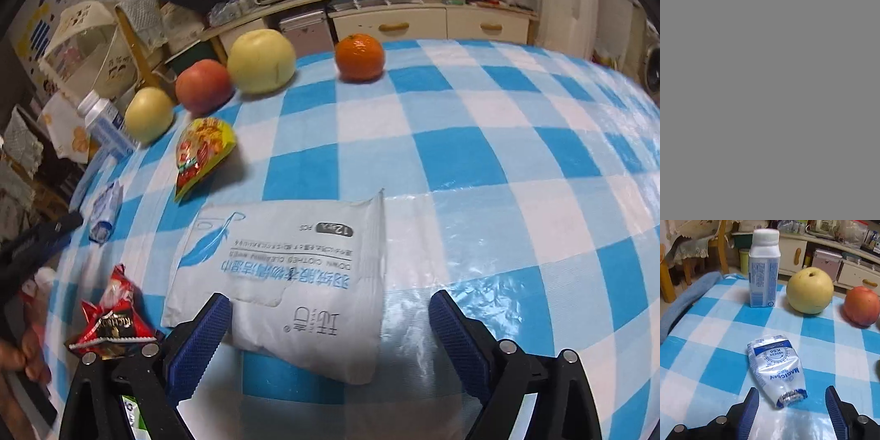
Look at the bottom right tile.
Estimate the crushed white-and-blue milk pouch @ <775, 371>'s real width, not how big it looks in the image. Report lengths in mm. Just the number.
54

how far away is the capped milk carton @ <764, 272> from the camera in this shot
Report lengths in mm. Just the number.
205

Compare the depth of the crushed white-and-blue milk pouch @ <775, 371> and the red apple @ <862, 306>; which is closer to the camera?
crushed white-and-blue milk pouch

